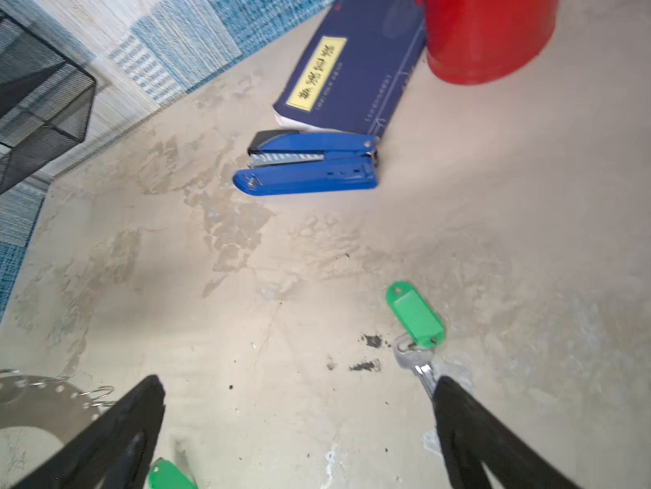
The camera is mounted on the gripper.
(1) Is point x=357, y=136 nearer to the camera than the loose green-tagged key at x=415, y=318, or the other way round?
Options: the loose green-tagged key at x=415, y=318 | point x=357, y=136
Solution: the loose green-tagged key at x=415, y=318
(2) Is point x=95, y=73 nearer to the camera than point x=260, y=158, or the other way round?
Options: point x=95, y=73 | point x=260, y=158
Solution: point x=260, y=158
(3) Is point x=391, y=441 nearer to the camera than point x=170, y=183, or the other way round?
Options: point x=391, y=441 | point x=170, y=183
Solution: point x=391, y=441
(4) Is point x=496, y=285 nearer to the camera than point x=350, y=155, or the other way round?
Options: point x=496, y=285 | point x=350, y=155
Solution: point x=496, y=285
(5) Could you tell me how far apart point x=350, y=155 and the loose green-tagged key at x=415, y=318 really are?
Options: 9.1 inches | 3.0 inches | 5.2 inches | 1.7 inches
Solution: 5.2 inches
